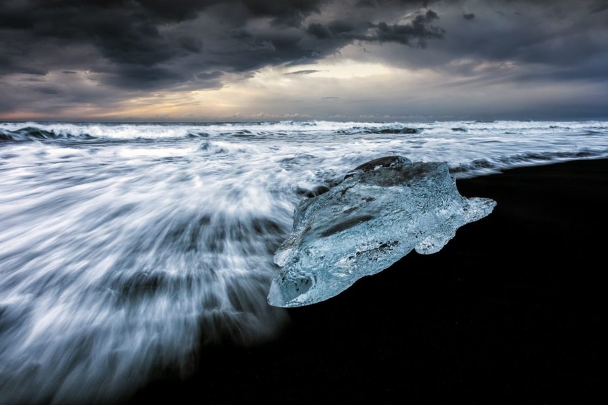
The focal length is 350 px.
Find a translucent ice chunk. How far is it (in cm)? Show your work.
Location: (368, 227)
Edges: (272, 283), (455, 184)
Apparent size = sqrt((455 - 272)**2 + (283 - 184)**2) = 208 px
Real size ~ 85.0 cm
Distance = focal length * real size / apparent size = 350 * 85.0 / 208 = 143.0 cm
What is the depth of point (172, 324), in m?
1.255
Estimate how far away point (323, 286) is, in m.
1.306
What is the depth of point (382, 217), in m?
1.399
